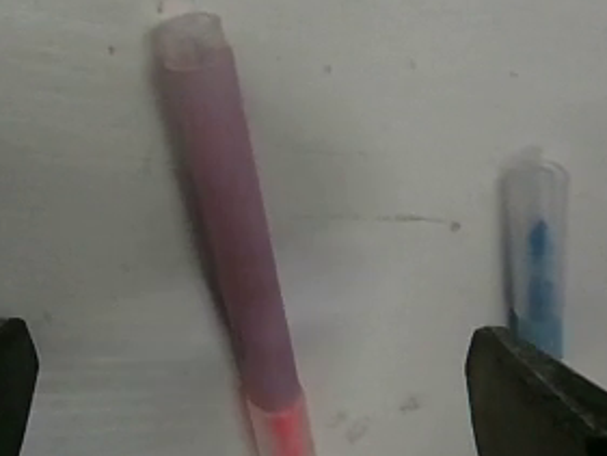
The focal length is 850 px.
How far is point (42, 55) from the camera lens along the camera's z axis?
0.437ft

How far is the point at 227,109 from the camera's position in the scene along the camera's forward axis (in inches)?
5.78

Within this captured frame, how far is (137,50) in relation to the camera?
0.14 m

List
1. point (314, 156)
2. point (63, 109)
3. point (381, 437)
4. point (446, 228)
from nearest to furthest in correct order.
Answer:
point (63, 109)
point (314, 156)
point (446, 228)
point (381, 437)

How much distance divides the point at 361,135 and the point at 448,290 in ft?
0.17

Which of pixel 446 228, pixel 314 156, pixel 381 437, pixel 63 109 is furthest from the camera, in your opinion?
pixel 381 437

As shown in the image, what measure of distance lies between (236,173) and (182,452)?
67mm

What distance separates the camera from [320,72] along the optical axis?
0.522 ft

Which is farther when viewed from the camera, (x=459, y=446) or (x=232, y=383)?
(x=459, y=446)

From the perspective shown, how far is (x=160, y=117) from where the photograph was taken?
147mm

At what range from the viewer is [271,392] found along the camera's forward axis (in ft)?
0.58

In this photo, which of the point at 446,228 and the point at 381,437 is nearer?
the point at 446,228

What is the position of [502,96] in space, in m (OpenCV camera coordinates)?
(0.042, -0.028, 0.183)

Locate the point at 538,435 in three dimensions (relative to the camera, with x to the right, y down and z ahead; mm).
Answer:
(30, 27, 109)

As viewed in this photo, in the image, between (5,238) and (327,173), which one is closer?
(5,238)

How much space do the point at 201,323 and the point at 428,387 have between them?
0.230 ft

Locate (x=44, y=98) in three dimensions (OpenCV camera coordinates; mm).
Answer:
(-42, -21, 136)

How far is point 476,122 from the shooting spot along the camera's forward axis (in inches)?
7.19

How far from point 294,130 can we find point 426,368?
0.254ft

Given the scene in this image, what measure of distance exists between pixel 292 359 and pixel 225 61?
6.7 centimetres

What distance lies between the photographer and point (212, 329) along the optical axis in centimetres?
17.2

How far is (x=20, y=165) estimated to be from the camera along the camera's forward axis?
139 millimetres
